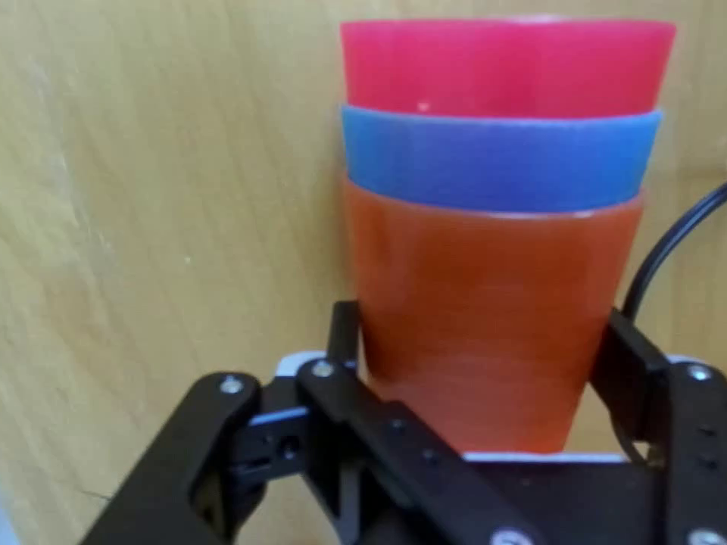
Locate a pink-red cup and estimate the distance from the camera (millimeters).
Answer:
(507,72), 105 millimeters

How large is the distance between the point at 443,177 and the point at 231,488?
0.076 m

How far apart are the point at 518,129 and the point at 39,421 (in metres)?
0.209

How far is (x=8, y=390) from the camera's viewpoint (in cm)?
21.4

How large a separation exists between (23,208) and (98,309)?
4.2 centimetres

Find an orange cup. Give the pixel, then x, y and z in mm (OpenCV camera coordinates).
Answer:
(487,261), at (27, -2, 121)

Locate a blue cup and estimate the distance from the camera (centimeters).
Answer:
(499, 163), 11.1 centimeters

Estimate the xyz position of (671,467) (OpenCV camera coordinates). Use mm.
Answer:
(47, 30, 85)

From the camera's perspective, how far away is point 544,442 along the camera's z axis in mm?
150

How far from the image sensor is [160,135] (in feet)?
0.598

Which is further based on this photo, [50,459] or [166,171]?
[50,459]

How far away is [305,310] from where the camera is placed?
7.84 inches

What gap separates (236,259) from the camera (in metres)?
0.194

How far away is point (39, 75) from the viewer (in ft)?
0.585

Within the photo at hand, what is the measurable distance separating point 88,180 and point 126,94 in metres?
0.032

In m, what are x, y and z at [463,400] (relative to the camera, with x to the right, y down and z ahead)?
(0.025, 0.032, 0.140)

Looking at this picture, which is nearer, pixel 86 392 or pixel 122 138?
pixel 122 138

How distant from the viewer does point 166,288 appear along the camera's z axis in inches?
7.82

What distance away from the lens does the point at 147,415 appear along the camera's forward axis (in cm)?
21.5

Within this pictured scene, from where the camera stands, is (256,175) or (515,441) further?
(256,175)
